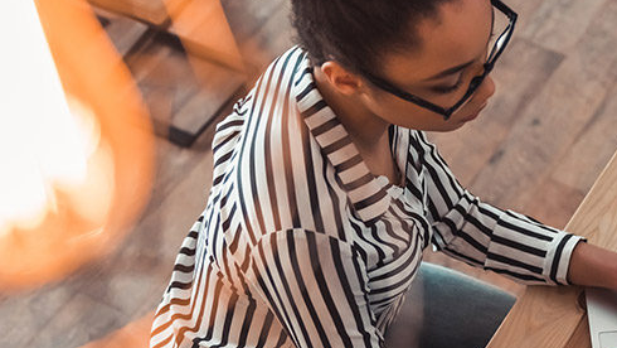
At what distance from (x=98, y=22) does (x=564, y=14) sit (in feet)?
4.21

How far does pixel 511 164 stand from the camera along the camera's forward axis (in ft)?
8.01

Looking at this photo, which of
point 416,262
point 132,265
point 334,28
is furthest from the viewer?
point 132,265

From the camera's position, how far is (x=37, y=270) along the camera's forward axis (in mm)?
2384

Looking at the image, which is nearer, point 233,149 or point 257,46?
point 233,149

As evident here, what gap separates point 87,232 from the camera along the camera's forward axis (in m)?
2.43

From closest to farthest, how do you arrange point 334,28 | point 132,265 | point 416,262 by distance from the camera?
point 334,28 < point 416,262 < point 132,265

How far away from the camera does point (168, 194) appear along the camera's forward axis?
2.48 metres

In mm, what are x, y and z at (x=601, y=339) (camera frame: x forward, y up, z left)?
(1229, -209, -369)

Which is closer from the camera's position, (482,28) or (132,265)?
(482,28)

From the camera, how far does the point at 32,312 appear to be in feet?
7.56

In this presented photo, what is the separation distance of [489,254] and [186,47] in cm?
153

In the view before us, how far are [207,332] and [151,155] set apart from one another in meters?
1.37

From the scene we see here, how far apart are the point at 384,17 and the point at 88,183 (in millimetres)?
1700

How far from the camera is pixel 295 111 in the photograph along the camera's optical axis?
1117mm

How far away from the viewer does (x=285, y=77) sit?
3.84ft

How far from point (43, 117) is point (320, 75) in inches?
45.5

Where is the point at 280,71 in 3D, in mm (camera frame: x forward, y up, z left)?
(1196, 122, 33)

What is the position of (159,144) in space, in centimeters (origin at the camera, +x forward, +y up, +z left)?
(259, 8, 37)

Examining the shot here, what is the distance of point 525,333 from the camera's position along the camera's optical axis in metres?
1.25

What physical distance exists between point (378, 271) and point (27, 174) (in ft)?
4.31

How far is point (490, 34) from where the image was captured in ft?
3.46

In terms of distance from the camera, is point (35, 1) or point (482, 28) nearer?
point (482, 28)
